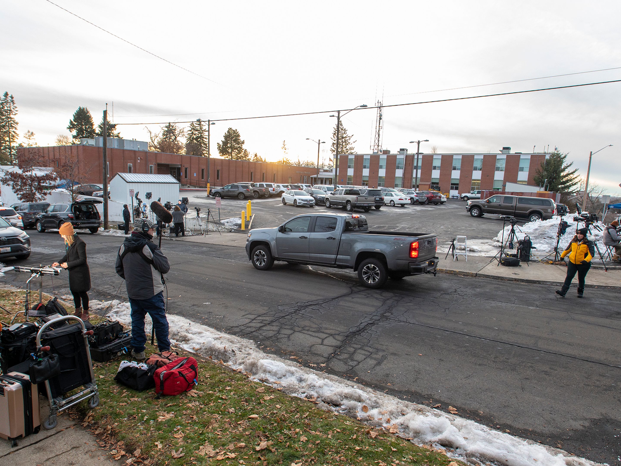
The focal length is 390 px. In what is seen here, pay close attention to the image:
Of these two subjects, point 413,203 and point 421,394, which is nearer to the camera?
point 421,394

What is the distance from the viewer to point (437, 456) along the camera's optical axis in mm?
3414

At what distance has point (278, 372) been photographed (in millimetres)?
5040

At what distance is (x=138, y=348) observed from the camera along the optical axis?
17.2 ft

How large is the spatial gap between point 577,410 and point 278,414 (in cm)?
345

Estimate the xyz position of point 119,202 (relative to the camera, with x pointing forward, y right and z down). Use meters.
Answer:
(27.46, -13.62, -2.11)

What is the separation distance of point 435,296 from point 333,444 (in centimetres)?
667

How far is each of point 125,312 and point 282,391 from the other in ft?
14.0

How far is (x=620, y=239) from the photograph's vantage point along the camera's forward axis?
14117mm

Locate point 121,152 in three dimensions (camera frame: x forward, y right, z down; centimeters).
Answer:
(5375, -2631, -1107)

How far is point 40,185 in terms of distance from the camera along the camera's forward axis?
34.6m

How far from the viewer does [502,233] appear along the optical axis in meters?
16.2

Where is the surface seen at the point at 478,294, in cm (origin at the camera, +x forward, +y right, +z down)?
(983, 424, 157)

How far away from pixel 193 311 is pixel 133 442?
4418 mm

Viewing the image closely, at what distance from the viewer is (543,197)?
95.1 ft

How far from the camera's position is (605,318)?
8.02m

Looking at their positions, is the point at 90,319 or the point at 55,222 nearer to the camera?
the point at 90,319

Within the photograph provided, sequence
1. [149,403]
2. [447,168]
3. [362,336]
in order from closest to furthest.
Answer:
[149,403]
[362,336]
[447,168]

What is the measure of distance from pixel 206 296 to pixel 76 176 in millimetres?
43237

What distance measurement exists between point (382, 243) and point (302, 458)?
6.99 m

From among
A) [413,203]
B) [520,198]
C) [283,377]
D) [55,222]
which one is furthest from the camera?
[413,203]

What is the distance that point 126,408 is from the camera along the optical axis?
3996 mm
